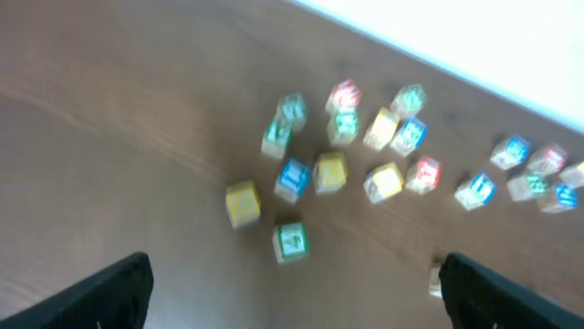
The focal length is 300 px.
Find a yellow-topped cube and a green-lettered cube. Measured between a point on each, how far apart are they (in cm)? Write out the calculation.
Yellow-topped cube: pixel (384, 181), depth ≈ 36.6 cm
Green-lettered cube: pixel (288, 238), depth ≈ 31.4 cm
Offset in the image plane ≈ 13.0 cm
Depth offset = 36.6 − 31.4 = 5.2 cm
Distance = √(offset in the image plane² + depth offset²) = √(13.0² + 5.2²) = 14.0 cm
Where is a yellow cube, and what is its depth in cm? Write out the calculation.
Position in the image: (242, 199)
Opposite edges: (228, 208), (258, 198)
Apparent size = √((258 − 228)² + (208 − 198)²) = 32 px
Actual size ≈ 3.4 cm
Depth = focal length × actual size ÷ apparent size = 300 × 3.4 ÷ 32 = 31.9 cm
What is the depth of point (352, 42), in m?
0.492
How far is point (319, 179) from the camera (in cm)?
35.6
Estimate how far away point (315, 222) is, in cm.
35.8
